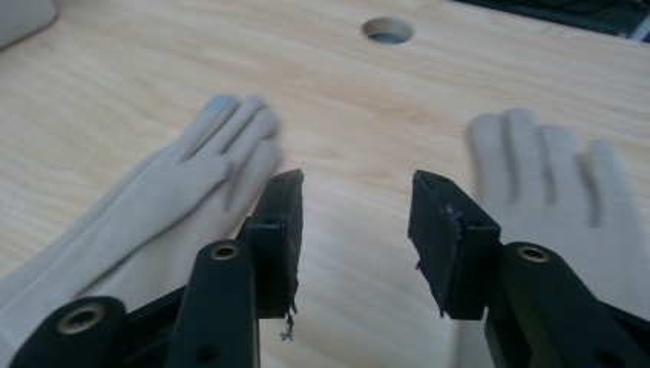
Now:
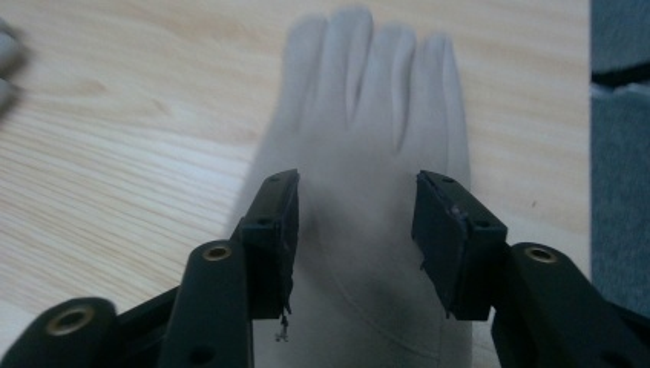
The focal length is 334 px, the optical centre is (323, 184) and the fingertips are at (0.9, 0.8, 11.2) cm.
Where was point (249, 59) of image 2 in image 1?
[440, 140]
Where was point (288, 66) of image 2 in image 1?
[480, 150]
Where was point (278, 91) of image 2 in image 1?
[470, 167]
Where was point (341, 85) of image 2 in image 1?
[529, 170]
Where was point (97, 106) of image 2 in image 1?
[337, 167]
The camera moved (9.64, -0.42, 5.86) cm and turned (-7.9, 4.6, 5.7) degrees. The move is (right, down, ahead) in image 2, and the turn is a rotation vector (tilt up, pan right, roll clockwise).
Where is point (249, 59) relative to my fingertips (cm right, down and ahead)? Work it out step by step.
Match in image 1: (440, 140)
Lens distortion: small
With the camera's turn undone = (440, 140) rotated by (7.9, -4.6, -5.7) degrees = (406, 83)
Disparity in x = 406 - 249 = 157 px
Pixels from centre = 406 - 323 = 83 px
Depth = (focal length * move right - pixels from centre * move ahead) / disparity = (334 * 9.64 - 83 * 5.86) / 157 = (3219.76 - 486.38) / 157 = 2733.38 / 157 = 17.4 cm
Right of the camera = (x - centre x) * depth / focal length = (249 - 323) * 17.4 / 334 = -3.9 cm
Down from the camera = (y - centre y) * depth / focal length = (59 - 184) * 17.4 / 334 = -6.5 cm
Offset = (right, down, depth) - fingertips = (-3.9, -6.5, 17.4) - (0.9, 0.8, 11.2) = (-4.8, -7.3, 6.2) cm
Between the fingers? no
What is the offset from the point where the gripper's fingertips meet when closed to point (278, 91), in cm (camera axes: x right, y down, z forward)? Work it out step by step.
Match in image 1: (470, 167)
Lens distortion: small
With the camera's turn undone = (470, 167) rotated by (7.9, -4.6, -5.7) degrees = (437, 108)
Disparity in x = 437 - 278 = 159 px
Pixels from centre = 437 - 323 = 114 px
Depth = (focal length * move right - pixels from centre * move ahead) / disparity = (334 * 9.64 - 114 * 5.86) / 159 = (3219.76 - 668.04) / 159 = 2551.72 / 159 = 16.0 cm
Right of the camera = (x - centre x) * depth / focal length = (278 - 323) * 16.0 / 334 = -2.2 cm
Down from the camera = (y - centre y) * depth / focal length = (91 - 184) * 16.0 / 334 = -4.5 cm
Offset = (right, down, depth) - fingertips = (-2.2, -4.5, 16.0) - (0.9, 0.8, 11.2) = (-3.1, -5.3, 4.8) cm
Between the fingers? no
